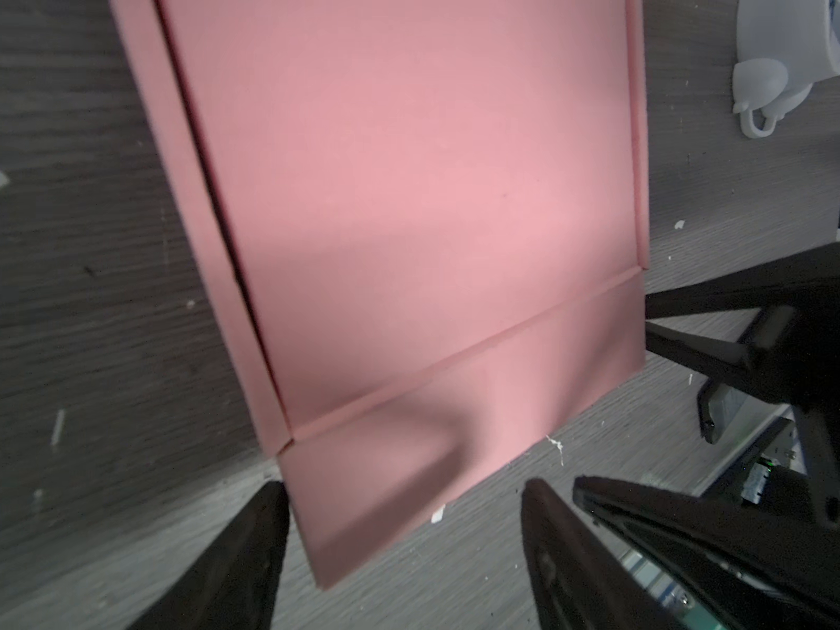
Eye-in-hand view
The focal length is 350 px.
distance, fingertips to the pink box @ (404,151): 3 in
